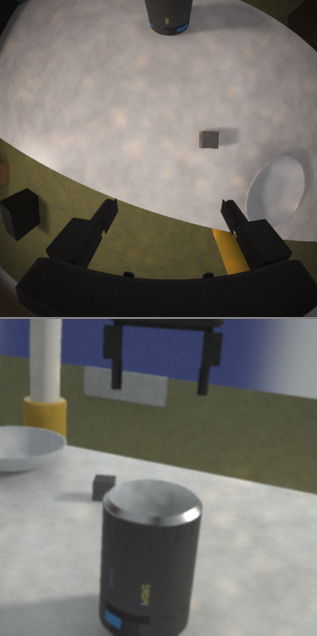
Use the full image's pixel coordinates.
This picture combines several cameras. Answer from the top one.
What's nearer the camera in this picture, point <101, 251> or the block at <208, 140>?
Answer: block at <208, 140>
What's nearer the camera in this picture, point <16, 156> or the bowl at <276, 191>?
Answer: bowl at <276, 191>
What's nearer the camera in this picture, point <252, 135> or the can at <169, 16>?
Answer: can at <169, 16>
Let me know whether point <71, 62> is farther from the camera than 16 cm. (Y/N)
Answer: Y.
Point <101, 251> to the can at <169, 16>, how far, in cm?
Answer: 145.7
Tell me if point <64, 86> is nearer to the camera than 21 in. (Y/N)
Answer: Y.
